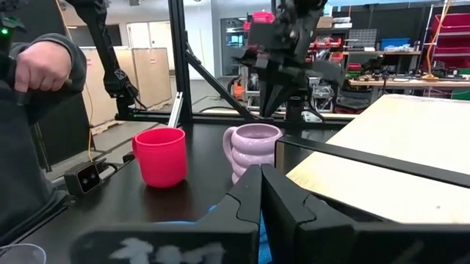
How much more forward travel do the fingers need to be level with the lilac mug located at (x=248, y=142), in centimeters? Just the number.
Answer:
24.7
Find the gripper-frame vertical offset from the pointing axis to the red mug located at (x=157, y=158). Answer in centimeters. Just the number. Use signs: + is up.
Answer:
-12.6
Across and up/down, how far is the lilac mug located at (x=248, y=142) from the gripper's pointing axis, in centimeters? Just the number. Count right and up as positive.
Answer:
(0.9, -9.0)
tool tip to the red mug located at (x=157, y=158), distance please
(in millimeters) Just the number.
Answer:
325
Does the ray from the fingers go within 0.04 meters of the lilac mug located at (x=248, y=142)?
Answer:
no
